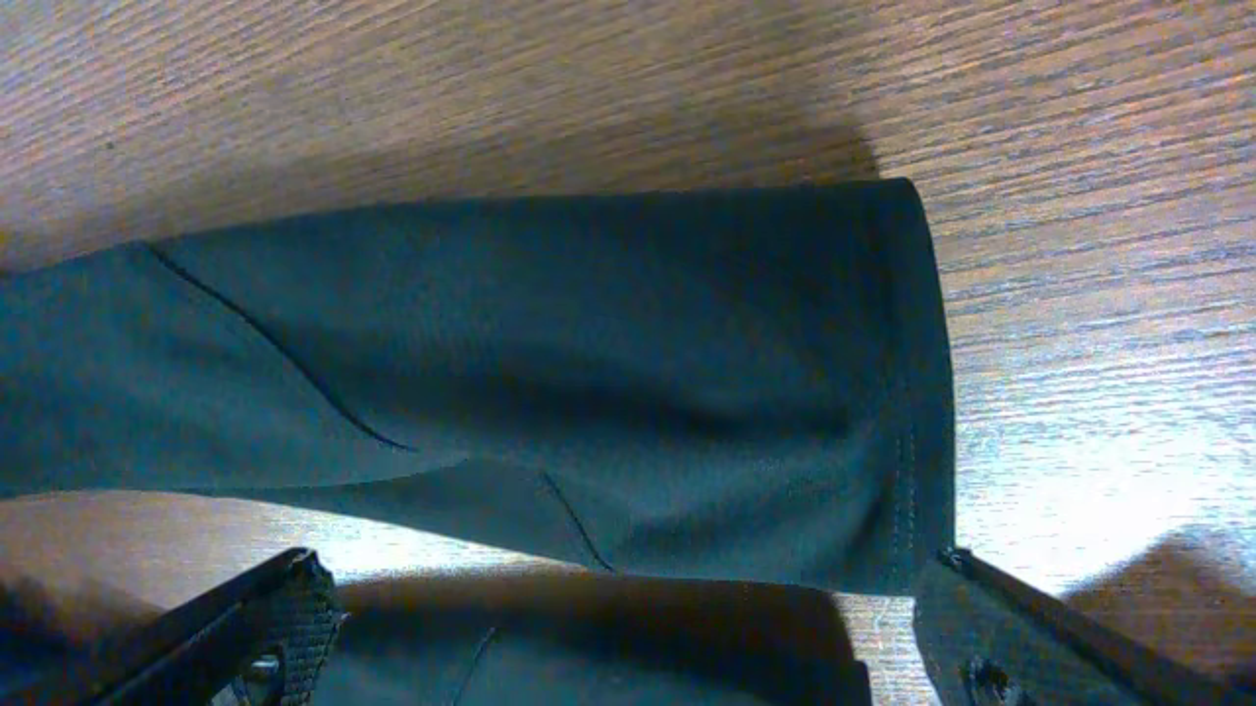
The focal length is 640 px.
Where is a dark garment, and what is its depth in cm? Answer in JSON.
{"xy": [617, 383], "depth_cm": 14.4}
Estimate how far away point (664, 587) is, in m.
0.16
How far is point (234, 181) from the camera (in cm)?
17.4
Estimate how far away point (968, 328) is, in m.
0.13
